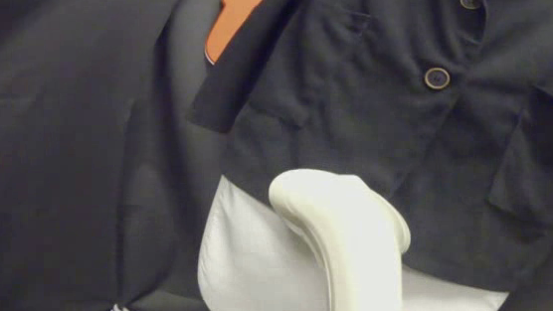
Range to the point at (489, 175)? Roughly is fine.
Around 261 millimeters.
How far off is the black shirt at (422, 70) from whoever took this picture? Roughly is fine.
Around 277 millimeters.
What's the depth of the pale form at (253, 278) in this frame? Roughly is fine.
Around 310 millimeters.
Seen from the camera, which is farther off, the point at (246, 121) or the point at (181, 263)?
The point at (181, 263).
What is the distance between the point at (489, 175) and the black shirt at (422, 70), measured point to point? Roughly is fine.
Around 137 millimeters.
